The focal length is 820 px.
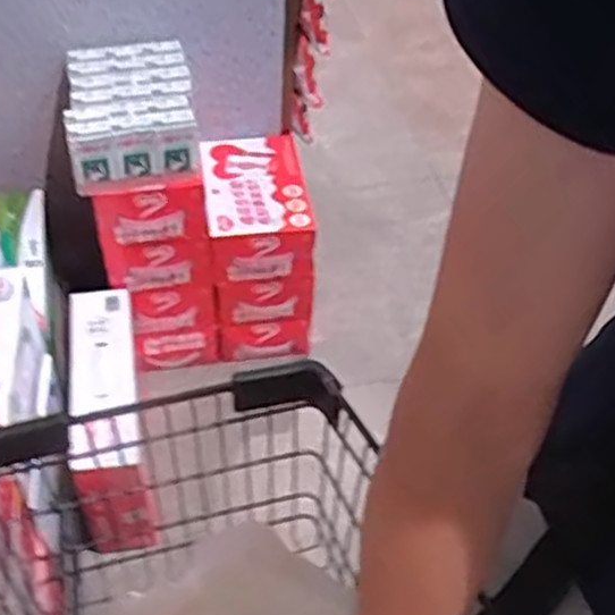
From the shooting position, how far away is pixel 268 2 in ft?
4.77

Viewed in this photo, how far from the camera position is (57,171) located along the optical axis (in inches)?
59.77

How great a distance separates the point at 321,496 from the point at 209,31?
0.98m

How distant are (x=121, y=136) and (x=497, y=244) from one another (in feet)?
3.42

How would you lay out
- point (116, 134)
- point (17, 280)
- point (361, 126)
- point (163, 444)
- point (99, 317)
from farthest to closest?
point (361, 126)
point (99, 317)
point (116, 134)
point (17, 280)
point (163, 444)

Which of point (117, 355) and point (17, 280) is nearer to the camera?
point (17, 280)

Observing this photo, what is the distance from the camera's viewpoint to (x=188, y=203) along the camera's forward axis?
1.36 metres

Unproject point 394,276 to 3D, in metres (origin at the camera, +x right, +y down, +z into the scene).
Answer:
(0.189, -0.069, 1.843)

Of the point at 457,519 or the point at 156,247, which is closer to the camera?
the point at 457,519

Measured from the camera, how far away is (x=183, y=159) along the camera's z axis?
130.0 centimetres

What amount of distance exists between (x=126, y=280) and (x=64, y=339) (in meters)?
0.18

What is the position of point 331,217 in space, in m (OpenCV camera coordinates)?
(0.058, -0.227, 2.079)

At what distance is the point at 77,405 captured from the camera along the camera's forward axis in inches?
48.81

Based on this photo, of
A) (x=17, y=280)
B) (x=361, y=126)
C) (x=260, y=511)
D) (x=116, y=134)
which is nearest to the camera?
(x=260, y=511)

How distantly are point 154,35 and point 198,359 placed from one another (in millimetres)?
621

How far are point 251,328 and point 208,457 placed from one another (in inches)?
34.11

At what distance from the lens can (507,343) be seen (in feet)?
1.14

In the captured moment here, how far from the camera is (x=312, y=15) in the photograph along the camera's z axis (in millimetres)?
1473

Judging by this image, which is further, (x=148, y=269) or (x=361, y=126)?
(x=361, y=126)

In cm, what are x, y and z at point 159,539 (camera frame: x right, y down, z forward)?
(-15.2, 23.8, 82.7)

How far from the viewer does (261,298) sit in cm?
155.5

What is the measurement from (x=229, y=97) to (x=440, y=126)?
853 millimetres

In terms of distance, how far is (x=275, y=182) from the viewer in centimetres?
154.6
